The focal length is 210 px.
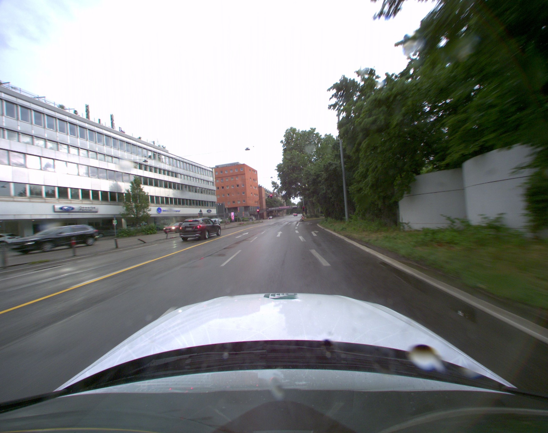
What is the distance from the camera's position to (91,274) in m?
6.04

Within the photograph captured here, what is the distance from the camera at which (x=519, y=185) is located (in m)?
6.13

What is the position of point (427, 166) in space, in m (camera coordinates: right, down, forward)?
(7.60, -2.43, 10.44)

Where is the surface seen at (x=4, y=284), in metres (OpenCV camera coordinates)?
(-7.40, 1.83, 5.54)

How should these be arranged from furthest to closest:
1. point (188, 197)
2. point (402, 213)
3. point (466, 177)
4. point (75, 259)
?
point (188, 197)
point (402, 213)
point (75, 259)
point (466, 177)

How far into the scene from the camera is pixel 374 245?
882 cm

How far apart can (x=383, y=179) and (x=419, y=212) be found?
2566 millimetres

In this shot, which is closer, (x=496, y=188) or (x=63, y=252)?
(x=496, y=188)

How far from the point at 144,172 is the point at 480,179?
4602 cm

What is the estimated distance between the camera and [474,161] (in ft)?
24.5

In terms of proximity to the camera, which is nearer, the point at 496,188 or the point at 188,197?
the point at 496,188

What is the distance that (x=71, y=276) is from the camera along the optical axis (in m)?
5.98

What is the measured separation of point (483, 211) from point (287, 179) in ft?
163

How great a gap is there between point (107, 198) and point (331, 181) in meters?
40.0

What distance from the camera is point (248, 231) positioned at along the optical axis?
22060 millimetres

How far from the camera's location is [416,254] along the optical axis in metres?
6.09

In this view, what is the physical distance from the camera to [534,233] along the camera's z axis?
19.3 feet

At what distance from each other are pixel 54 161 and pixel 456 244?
4033cm

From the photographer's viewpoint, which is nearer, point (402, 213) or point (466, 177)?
point (466, 177)

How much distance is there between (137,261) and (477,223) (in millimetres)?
12753

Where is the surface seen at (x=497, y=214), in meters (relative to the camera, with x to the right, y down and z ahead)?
(7.18, -0.04, 6.71)

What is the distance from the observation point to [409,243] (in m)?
7.55

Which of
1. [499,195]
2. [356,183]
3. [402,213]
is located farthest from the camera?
[356,183]
